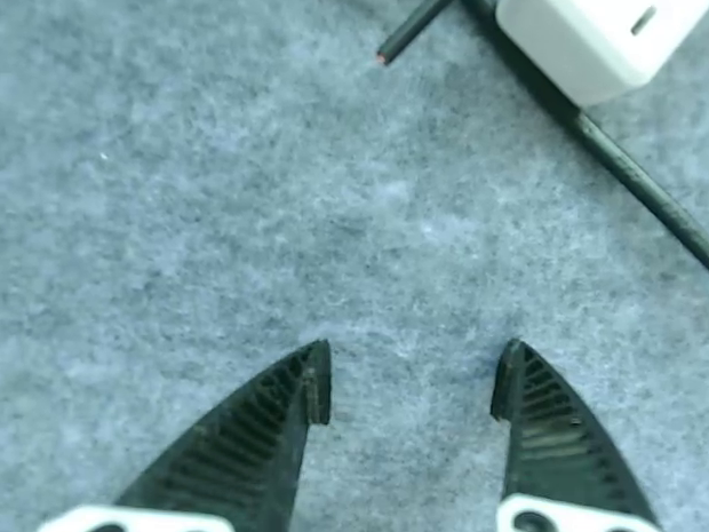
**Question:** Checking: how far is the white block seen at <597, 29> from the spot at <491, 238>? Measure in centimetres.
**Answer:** ~5.8 centimetres

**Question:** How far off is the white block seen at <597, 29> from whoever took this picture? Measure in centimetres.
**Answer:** ~10.8 centimetres

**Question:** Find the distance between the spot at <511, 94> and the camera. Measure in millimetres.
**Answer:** ~142 millimetres

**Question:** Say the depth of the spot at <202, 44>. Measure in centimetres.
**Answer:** ~14.0 centimetres

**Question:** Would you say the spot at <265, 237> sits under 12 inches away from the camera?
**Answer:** yes

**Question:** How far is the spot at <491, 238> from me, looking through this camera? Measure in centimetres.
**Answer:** ~14.5 centimetres

